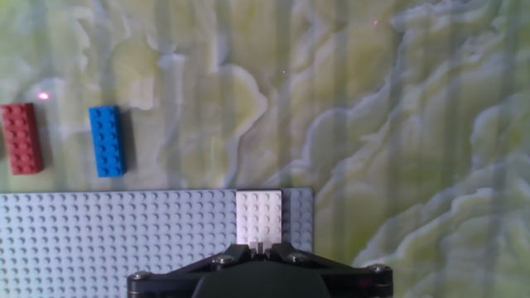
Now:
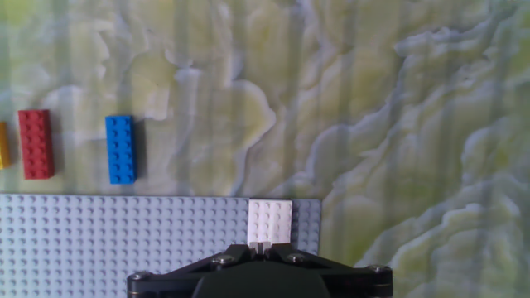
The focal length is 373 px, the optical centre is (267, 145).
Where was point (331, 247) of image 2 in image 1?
[332, 236]
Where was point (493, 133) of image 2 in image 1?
[505, 111]
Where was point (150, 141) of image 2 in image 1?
[137, 132]
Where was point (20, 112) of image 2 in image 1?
[2, 107]
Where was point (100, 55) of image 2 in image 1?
[81, 44]
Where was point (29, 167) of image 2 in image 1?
[15, 162]
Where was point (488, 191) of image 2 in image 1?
[500, 174]
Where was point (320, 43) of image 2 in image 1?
[310, 21]
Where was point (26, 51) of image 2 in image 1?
[6, 44]
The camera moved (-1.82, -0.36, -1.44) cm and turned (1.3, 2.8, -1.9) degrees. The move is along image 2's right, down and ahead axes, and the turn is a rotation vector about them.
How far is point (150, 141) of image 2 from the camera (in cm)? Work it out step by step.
In image 1: (137, 132)
Lens distortion: small
With the camera's turn undone = (137, 132) rotated by (-1.3, -2.8, 1.9) degrees = (117, 136)
Shift in x = 117 − 150 = -33 px
Pixels from centre = 117 − 267 = -150 px
Depth = (focal length × move right − pixels from centre × move ahead) / shift = (373 × (-1.82) − (-150) × (-1.44)) / (-33) = (-678.86 − 216) / (-33) = -894.86 / (-33) = 27.1 cm
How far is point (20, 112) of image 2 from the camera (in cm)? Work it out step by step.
In image 1: (2, 107)
Lens distortion: small
With the camera's turn undone = (2, 107) rotated by (-1.3, -2.8, 1.9) degrees = (-24, 105)
Shift in x = -24 − 20 = -44 px
Pixels from centre = -24 − 267 = -291 px
Depth = (focal length × move right − pixels from centre × move ahead) / shift = (373 × (-1.82) − (-291) × (-1.44)) / (-44) = (-678.86 − 419.04) / (-44) = -1097.9 / (-44) = 25.0 cm
